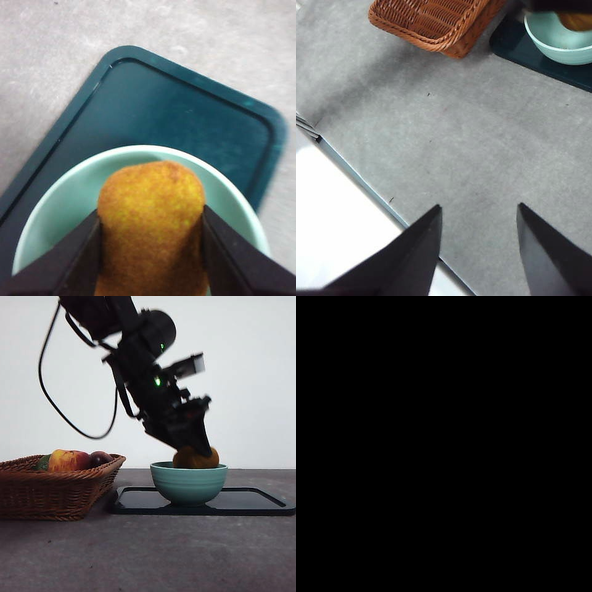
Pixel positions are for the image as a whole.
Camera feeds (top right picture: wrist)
L/R of the basket seen at 433,18 w.r.t. gripper - left
forward gap from the jaw tips along the gripper's axis to the basket seen at 433,18 - 394 millimetres
